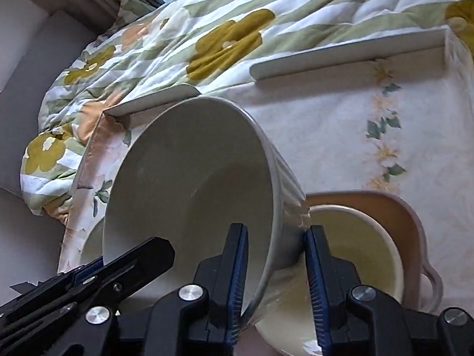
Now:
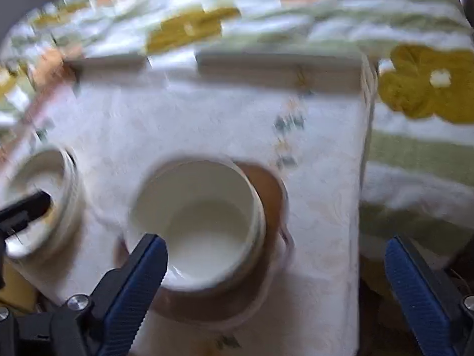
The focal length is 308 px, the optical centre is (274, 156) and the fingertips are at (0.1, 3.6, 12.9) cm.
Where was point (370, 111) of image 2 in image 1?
out of view
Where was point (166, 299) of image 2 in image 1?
out of view
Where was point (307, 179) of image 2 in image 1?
[422, 186]
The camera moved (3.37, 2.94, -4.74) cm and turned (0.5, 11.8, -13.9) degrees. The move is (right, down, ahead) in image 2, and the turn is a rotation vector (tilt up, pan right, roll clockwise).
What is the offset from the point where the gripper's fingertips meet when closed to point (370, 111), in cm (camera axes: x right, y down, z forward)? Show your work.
Match in image 1: out of view, so can't triangulate
Estimated depth ≈ 30.0 cm
Right of the camera ≈ 9.7 cm
Down from the camera ≈ -4.6 cm
Offset = (right, down, depth) − fingertips = (9.7, -4.6, 30.0) − (0.1, 3.6, 12.9) = (9.6, -8.2, 17.1) cm
Between the fingers? no
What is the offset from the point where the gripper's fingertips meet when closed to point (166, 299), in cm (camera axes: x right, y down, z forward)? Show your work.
Match in image 1: out of view, so can't triangulate
Estimated depth ≈ 20.5 cm
Right of the camera ≈ -8.2 cm
Down from the camera ≈ 10.8 cm
Offset = (right, down, depth) − fingertips = (-8.2, 10.8, 20.5) − (0.1, 3.6, 12.9) = (-8.3, 7.2, 7.6) cm
Between the fingers? no
